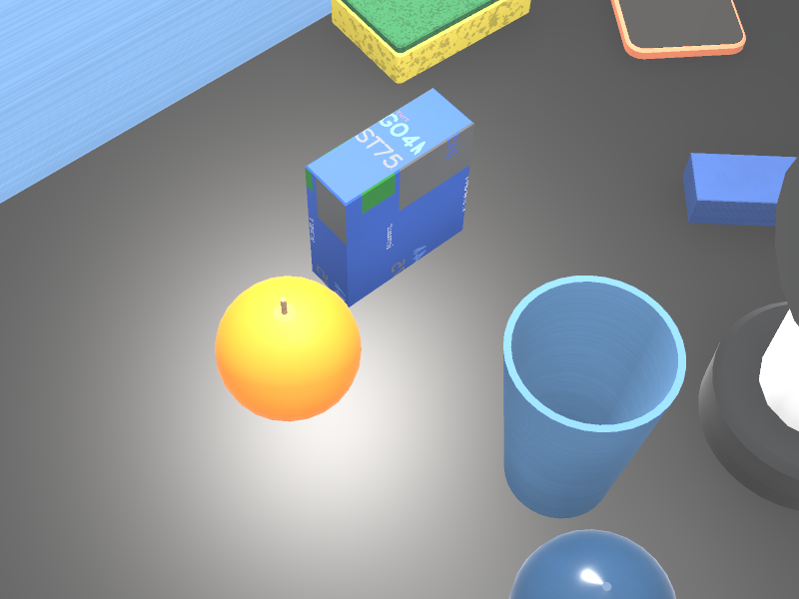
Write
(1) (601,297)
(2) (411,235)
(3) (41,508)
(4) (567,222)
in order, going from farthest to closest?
(4) (567,222) > (2) (411,235) > (3) (41,508) > (1) (601,297)

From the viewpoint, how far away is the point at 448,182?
558mm

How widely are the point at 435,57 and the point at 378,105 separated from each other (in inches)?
1.78

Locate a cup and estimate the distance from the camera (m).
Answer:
(583,377), 0.509 m

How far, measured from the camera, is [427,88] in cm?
66.0

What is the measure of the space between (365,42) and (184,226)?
0.509ft

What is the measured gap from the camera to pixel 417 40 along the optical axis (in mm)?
640

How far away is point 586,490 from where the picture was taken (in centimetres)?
48.5

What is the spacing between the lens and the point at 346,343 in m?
0.509

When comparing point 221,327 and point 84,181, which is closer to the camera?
point 221,327

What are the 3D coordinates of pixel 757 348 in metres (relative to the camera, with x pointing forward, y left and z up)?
(0.528, -0.163, -0.022)

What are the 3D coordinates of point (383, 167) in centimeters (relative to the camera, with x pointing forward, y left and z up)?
(51.9, 0.7, 5.9)

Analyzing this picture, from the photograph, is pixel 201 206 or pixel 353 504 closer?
pixel 353 504

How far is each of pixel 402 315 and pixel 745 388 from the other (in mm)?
166

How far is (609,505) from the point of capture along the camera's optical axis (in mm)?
521

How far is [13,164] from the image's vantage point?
89.6 centimetres

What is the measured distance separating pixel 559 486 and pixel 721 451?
3.57 inches

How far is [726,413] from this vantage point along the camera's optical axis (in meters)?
0.512
